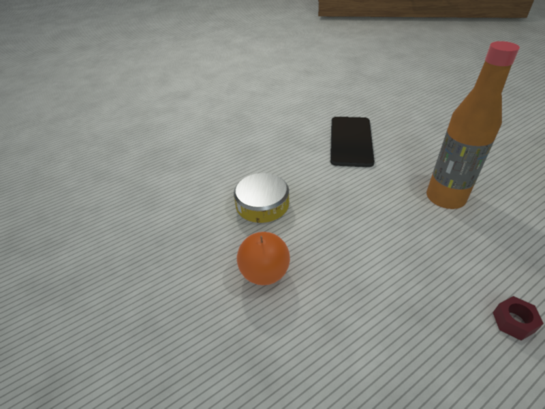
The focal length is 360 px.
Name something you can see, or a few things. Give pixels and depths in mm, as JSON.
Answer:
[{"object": "bottle", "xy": [472, 131], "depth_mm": 459}, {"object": "phone", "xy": [351, 142], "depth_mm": 674}, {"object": "nut", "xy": [522, 313], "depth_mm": 414}, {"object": "can", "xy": [261, 198], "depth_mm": 535}]

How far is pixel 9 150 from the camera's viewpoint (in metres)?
0.722

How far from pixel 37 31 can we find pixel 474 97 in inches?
55.79

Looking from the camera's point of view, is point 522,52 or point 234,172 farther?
point 522,52

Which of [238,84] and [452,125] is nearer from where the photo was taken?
[452,125]

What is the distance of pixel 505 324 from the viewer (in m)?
0.398

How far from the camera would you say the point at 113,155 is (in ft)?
2.275

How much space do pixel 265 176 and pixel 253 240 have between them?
0.157 meters

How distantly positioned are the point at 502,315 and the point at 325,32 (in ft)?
3.211

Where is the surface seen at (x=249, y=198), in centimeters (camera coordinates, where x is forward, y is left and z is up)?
(53.6, 3.4, 1.0)

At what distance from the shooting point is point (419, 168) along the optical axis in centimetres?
62.2

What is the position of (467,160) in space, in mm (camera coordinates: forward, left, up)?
(487, -263, 59)

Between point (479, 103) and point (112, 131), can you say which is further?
point (112, 131)

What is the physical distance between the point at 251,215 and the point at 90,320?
246 millimetres

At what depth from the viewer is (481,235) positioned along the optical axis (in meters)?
0.510

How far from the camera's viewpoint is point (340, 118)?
737 millimetres

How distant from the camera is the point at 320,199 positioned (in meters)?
0.578

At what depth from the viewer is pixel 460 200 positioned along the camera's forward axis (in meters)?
0.538
